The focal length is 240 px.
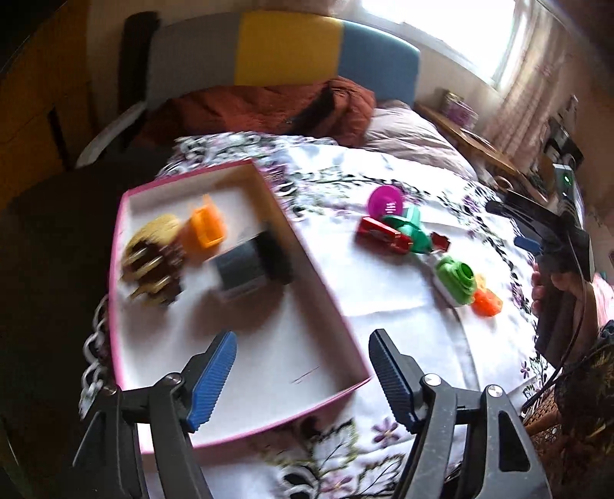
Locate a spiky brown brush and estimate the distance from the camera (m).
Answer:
(153, 265), 0.165 m

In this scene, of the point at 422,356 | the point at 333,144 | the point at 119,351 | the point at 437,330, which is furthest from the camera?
the point at 333,144

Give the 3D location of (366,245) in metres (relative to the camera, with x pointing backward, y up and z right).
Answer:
(-0.283, 0.028, 0.080)

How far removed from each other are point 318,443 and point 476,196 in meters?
0.61

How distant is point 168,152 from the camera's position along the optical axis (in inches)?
13.84

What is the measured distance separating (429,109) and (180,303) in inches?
55.92

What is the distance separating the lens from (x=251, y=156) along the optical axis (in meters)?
0.36

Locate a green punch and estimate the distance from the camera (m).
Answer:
(456, 278), 0.237 m

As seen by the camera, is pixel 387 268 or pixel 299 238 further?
pixel 387 268

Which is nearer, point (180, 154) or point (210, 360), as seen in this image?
point (210, 360)

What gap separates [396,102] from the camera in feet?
2.44

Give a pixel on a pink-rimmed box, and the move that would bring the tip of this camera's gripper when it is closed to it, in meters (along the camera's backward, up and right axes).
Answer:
(127, 215), offset (-0.105, 0.102, -0.223)

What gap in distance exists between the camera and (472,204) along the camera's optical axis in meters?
0.43

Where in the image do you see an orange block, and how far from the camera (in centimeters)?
(488, 301), 25.0 centimeters

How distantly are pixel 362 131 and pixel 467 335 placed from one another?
59.5cm

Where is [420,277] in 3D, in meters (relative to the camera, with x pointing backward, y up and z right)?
(-0.271, -0.012, 0.149)

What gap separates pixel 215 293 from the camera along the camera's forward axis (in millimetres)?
213

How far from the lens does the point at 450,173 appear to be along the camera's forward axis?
19.15 inches

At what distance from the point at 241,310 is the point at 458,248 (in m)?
0.34

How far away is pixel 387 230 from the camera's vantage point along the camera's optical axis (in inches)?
10.73

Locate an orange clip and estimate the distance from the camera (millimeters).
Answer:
(204,228), 231 millimeters

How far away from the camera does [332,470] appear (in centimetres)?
13.9

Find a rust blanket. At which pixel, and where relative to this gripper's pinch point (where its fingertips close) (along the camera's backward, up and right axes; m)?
(261, 107), offset (-0.450, 0.516, -0.121)
